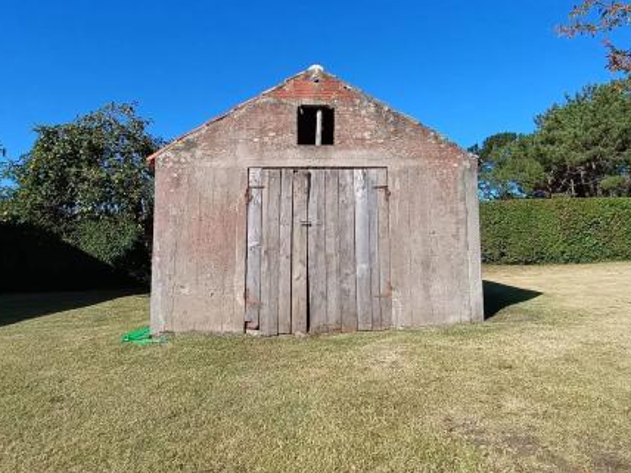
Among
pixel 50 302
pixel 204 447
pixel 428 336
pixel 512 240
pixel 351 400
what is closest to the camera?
pixel 204 447

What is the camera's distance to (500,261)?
2218 centimetres

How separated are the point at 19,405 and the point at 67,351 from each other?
237 cm

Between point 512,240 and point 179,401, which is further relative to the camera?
point 512,240

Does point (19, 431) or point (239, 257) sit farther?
point (239, 257)

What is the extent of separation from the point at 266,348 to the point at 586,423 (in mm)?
4169

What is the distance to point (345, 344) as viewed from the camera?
23.9 feet

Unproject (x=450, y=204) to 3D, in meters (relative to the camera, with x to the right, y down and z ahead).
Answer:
(2.29, -0.57, 8.38)

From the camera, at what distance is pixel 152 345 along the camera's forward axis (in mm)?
7377

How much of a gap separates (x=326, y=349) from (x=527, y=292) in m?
7.91

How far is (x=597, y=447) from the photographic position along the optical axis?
389 centimetres

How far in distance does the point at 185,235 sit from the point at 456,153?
4793 millimetres

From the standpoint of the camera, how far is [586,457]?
3.74 metres

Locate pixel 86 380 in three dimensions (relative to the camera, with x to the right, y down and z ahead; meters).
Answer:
(-2.66, 1.66, 5.71)

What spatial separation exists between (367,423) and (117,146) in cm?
1383

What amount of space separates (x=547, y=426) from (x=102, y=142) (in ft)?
48.4

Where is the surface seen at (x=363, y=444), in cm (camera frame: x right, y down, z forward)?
(37, 161, 394)

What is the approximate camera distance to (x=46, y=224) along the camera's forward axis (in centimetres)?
1561

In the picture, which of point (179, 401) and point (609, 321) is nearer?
point (179, 401)

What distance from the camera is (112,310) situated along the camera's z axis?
1148 cm

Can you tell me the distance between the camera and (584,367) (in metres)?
5.84

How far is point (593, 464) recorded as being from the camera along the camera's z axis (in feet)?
12.0

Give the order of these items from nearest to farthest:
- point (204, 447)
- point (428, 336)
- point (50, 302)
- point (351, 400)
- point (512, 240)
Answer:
1. point (204, 447)
2. point (351, 400)
3. point (428, 336)
4. point (50, 302)
5. point (512, 240)
